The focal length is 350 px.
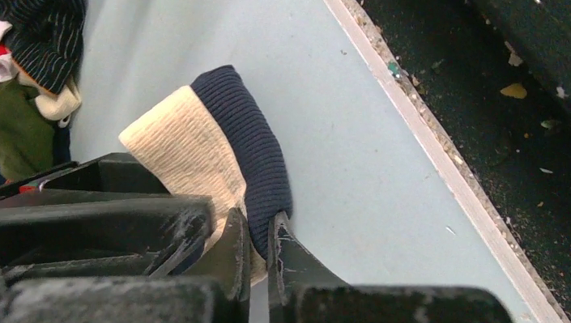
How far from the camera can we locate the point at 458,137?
0.124 m

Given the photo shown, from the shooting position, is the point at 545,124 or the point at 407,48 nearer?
the point at 545,124

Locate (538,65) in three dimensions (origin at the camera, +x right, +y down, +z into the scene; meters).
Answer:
(0.065, -0.025, 0.094)

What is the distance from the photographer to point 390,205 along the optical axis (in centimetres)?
12.4

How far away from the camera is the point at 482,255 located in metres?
0.106

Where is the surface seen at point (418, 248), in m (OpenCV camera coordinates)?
(0.044, 0.030, 0.118)

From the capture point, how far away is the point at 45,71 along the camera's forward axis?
27.5cm

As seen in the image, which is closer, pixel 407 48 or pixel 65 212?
pixel 65 212

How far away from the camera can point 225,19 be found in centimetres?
17.1

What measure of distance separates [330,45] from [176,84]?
0.345 feet

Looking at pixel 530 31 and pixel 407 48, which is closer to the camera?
pixel 530 31

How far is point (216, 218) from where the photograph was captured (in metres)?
0.144

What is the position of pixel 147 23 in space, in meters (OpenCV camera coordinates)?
(-0.087, -0.087, 0.218)

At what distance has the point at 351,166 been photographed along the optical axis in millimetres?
133

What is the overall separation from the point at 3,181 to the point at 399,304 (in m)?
0.516

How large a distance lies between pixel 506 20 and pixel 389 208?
0.065m

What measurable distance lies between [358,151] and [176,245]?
72 mm

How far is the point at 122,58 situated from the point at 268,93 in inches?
5.66

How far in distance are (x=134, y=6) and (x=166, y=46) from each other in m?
0.049

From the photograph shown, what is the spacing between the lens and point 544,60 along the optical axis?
0.303 ft

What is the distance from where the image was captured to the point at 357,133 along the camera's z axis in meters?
0.130
